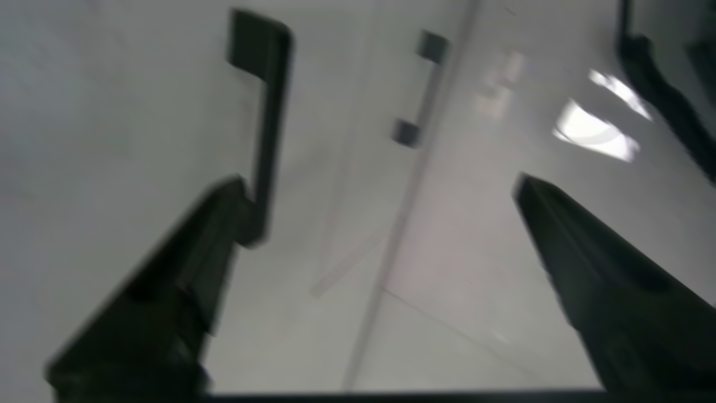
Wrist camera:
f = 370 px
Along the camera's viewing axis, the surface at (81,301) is 12.7 cm out.
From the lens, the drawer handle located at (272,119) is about 16.2 cm away.
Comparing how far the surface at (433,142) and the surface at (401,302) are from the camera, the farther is the surface at (401,302).
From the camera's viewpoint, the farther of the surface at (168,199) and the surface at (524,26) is the surface at (524,26).
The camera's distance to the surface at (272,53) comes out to 14.3 cm.
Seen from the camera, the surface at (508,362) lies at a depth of 60.9 cm.
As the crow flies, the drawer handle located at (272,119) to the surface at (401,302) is 57.9 cm.
